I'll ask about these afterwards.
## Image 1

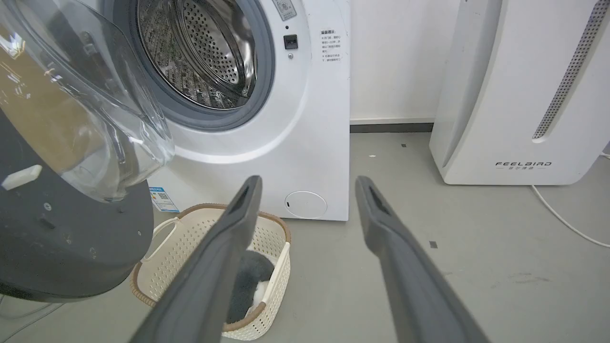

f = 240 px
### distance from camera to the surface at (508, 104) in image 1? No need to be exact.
~52 cm.

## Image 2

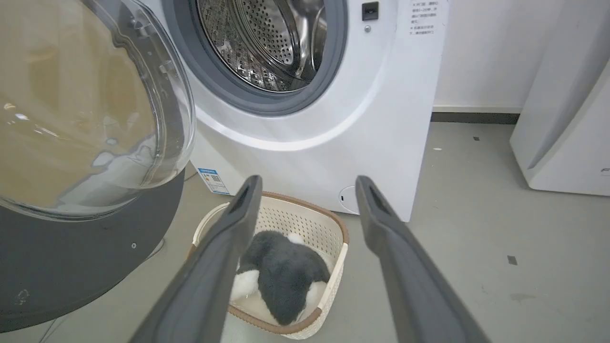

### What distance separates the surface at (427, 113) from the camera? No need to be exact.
~37 cm.

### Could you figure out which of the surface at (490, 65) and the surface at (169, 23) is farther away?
The surface at (490, 65).

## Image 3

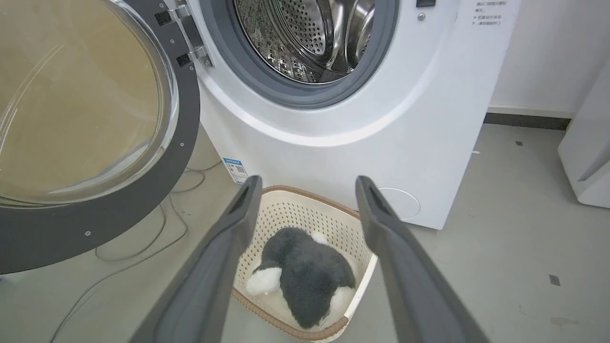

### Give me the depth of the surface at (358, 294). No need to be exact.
~34 cm.

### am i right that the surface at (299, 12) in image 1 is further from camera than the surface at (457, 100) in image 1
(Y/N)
N.

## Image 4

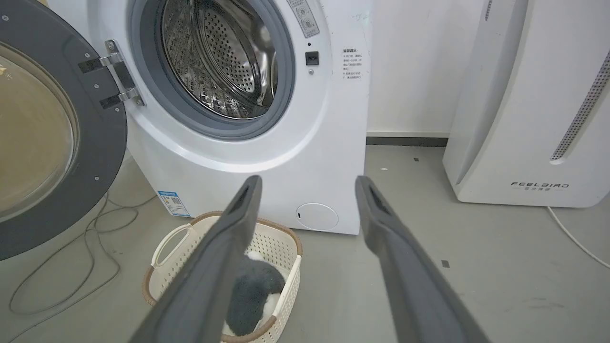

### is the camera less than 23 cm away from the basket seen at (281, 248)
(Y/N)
N.

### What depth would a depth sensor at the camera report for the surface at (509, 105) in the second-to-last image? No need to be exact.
~73 cm.

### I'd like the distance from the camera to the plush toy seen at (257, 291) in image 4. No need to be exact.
~44 cm.

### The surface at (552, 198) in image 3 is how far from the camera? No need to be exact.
~56 cm.

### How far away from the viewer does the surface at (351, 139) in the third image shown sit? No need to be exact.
~46 cm.

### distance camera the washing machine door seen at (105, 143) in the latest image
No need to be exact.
~48 cm.

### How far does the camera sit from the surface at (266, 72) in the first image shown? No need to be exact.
~43 cm.

